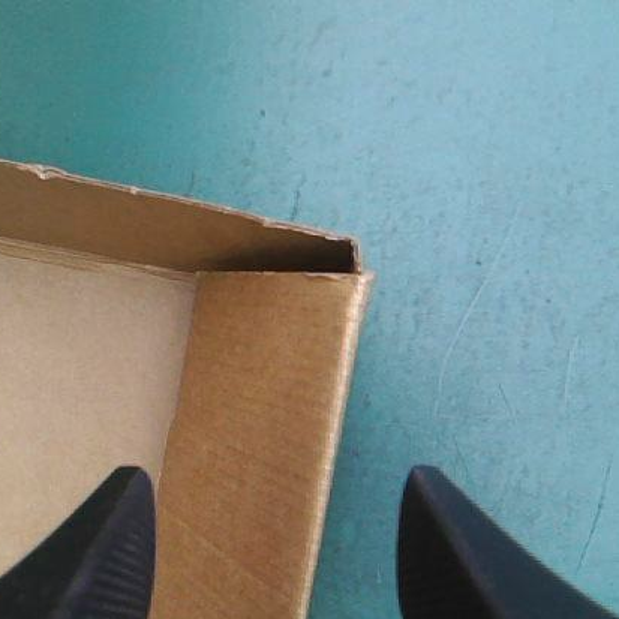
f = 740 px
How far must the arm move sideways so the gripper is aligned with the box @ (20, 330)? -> left 10.3 centimeters
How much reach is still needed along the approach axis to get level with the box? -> 18.3 centimeters
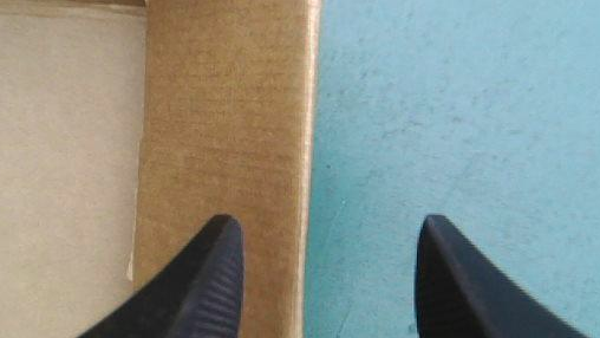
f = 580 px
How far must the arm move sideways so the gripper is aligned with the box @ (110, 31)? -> left 10.2 centimeters
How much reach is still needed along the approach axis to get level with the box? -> 17.1 centimeters
